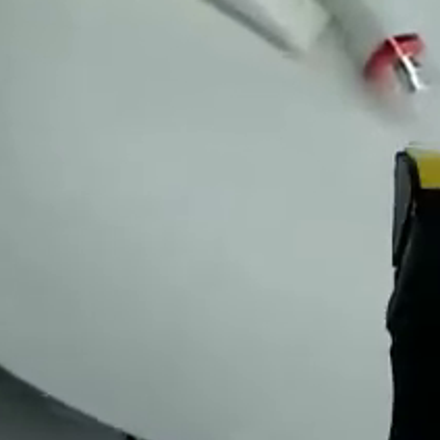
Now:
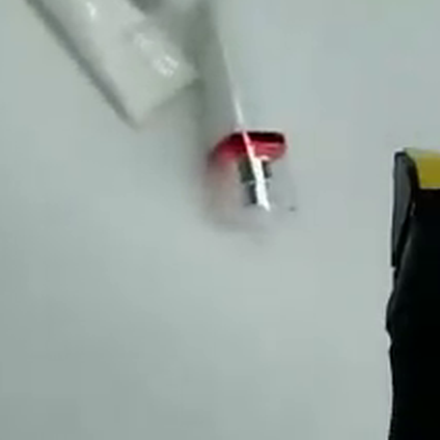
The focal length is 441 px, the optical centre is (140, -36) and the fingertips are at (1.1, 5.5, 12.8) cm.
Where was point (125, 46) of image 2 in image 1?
out of view
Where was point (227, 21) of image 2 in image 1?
out of view
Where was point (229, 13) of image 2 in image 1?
out of view
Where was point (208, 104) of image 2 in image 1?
[350, 32]
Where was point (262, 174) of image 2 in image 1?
[411, 66]
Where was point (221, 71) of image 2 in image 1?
[356, 3]
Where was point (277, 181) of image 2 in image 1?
[424, 68]
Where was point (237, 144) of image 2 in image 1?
[388, 48]
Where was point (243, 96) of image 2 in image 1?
[384, 15]
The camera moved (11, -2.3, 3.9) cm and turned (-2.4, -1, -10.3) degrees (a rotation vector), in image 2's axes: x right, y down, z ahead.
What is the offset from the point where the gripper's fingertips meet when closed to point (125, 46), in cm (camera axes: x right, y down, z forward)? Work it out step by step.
Match in image 1: out of view, so can't triangulate
Estimated depth ≈ 27.4 cm
Right of the camera = (x − centre x) × depth / focal length = (125 − 140) × 27.4 / 441 = -0.9 cm
Down from the camera = (y − centre y) × depth / focal length = (46 − (-36)) × 27.4 / 441 = 5.1 cm
Offset = (right, down, depth) − fingertips = (-0.9, 5.1, 27.4) − (1.1, 5.5, 12.8) = (-2.0, -0.4, 14.6) cm
Between the fingers? no
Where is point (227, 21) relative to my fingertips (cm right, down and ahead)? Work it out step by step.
Match in image 1: out of view, so can't triangulate
Estimated depth ≈ 27.8 cm
Right of the camera ≈ 5.6 cm
Down from the camera ≈ 3.7 cm
Offset = (right, down, depth) − fingertips = (5.6, 3.7, 27.8) − (1.1, 5.5, 12.8) = (4.5, -1.8, 15.0) cm
Between the fingers? no
